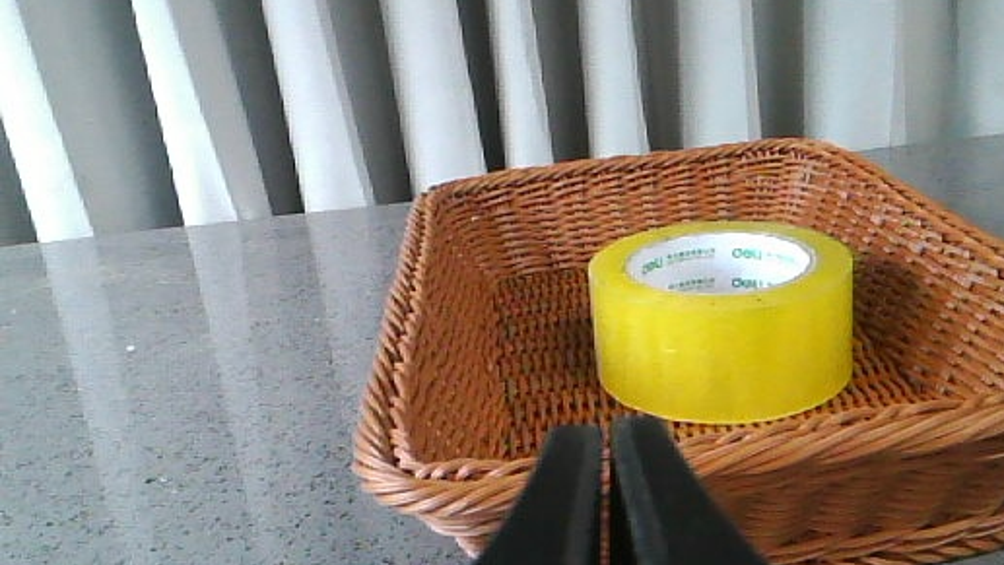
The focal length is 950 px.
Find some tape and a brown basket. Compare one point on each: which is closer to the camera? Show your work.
Tape: pixel (723, 319), depth ≈ 35.4 cm
Brown basket: pixel (933, 465), depth ≈ 26.0 cm
Depths: 26.0 < 35.4
Closer to the camera: brown basket
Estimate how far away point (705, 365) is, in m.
0.360
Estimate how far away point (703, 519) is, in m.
0.087
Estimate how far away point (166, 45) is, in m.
0.704
